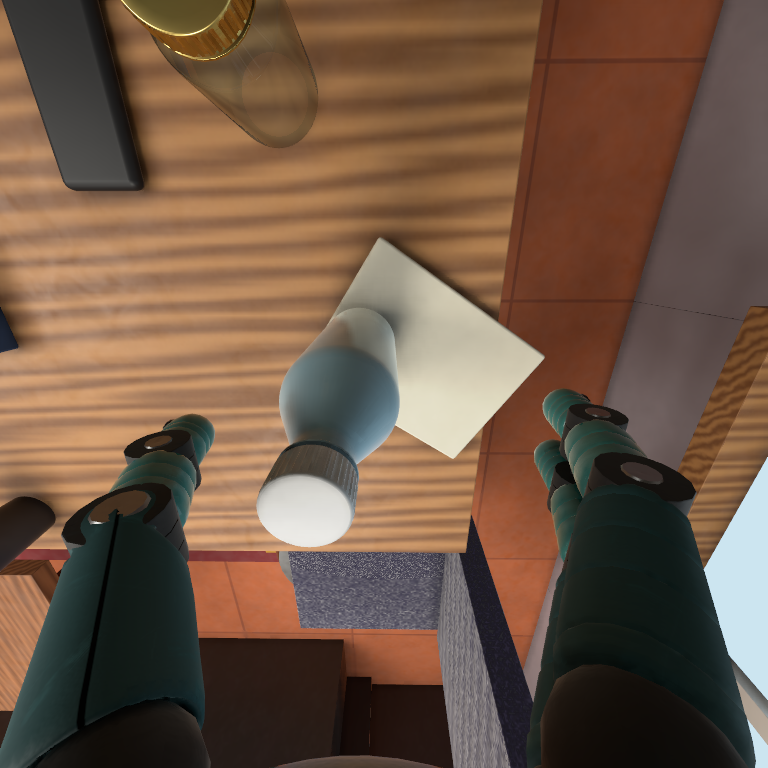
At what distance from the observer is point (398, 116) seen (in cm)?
24.5

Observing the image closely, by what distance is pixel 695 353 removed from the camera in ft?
2.65

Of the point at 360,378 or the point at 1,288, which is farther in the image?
the point at 1,288

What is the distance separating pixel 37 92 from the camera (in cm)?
23.1

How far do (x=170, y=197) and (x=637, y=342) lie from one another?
1243 millimetres

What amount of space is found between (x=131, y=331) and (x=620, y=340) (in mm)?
1315

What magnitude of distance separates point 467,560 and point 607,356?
91.4 cm

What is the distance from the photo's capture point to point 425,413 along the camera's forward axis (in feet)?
1.09

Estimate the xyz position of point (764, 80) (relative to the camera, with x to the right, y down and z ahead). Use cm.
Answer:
(82.0, -65.4, 66.1)

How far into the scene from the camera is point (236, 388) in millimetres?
337

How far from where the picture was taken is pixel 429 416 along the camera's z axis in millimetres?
334

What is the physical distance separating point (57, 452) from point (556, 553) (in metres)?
1.78

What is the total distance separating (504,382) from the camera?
318mm

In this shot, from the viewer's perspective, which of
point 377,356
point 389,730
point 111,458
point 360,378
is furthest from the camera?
point 389,730

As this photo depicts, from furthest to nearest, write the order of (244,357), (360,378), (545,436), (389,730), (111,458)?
(389,730) → (545,436) → (111,458) → (244,357) → (360,378)

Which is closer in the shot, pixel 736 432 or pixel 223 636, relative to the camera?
pixel 736 432

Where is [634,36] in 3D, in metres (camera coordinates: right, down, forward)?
(0.628, -0.871, 0.768)

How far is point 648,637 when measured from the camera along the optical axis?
3.6 centimetres

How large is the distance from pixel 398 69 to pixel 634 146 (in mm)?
1015

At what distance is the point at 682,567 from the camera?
0.05m

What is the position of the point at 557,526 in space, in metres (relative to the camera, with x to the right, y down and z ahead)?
(0.053, 0.043, 0.093)

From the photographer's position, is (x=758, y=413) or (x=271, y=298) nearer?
(x=271, y=298)

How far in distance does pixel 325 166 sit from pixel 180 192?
0.13 metres
